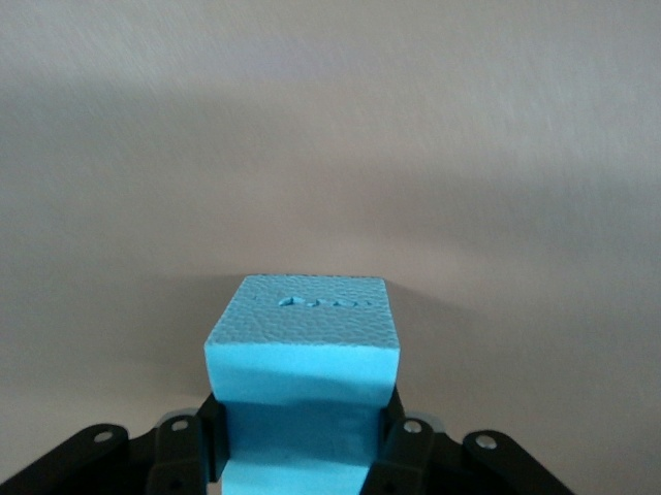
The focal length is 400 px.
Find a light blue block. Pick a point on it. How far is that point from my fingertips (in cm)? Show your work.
Where the fingertips would meet: pixel (308, 403), depth ≈ 16.4 cm
Light blue block: pixel (302, 350), depth ≈ 11.9 cm
Ahead = object depth − fingertip depth = 11.9 − 16.4 = -4.5 cm
Right of the fingertips ≈ 0.1 cm
Down from the fingertips ≈ -3.3 cm
Straight-line distance = √(ahead² + right² + down²) = √((-4.5)² + 0.1² + (-3.3)²) = 5.6 cm
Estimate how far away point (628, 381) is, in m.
0.184
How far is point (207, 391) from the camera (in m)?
0.191
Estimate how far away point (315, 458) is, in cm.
13.1
